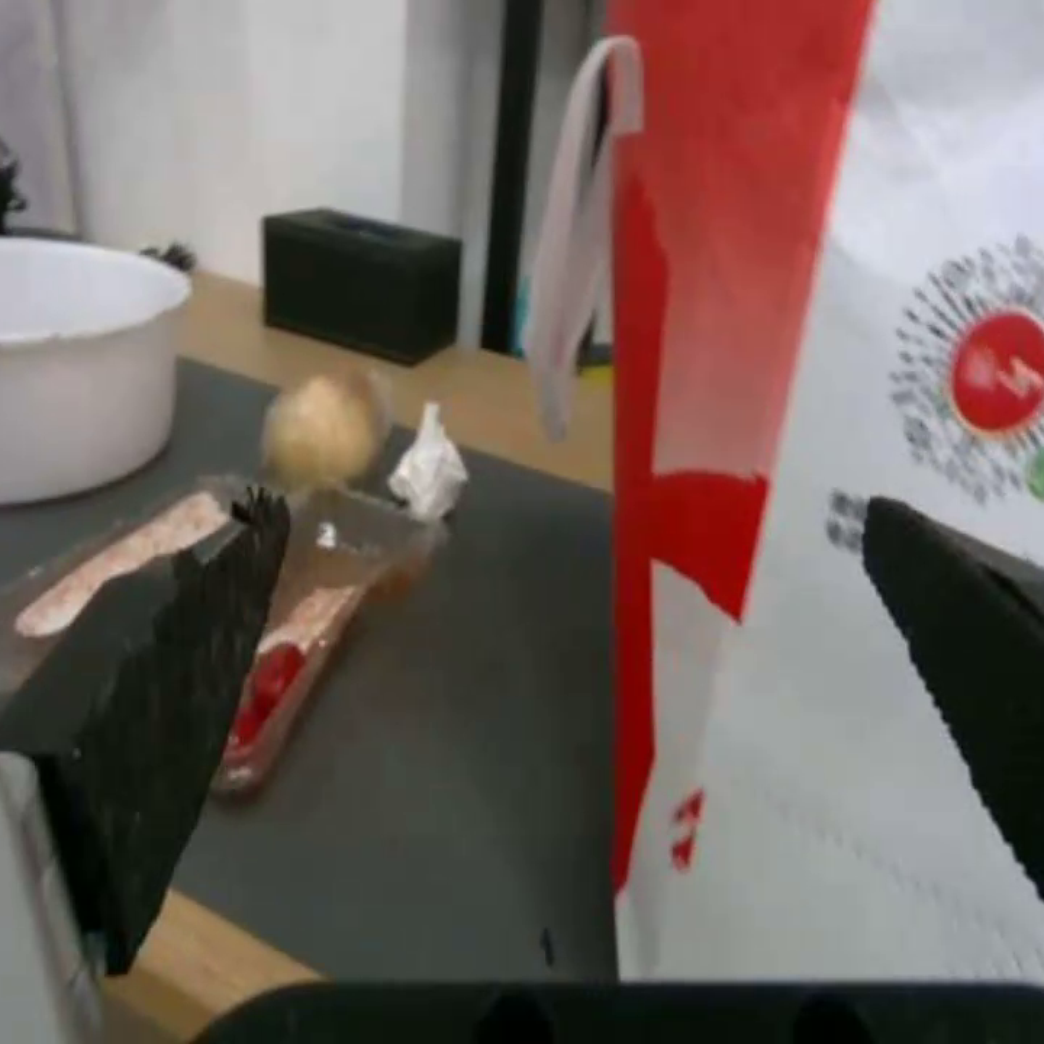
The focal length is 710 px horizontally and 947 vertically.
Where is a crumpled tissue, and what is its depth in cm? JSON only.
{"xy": [427, 467], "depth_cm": 50.8}
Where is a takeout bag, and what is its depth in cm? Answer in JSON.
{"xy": [930, 480], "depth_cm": 17.3}
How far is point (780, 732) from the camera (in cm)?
20.3
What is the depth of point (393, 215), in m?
0.875
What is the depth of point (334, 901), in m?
0.287
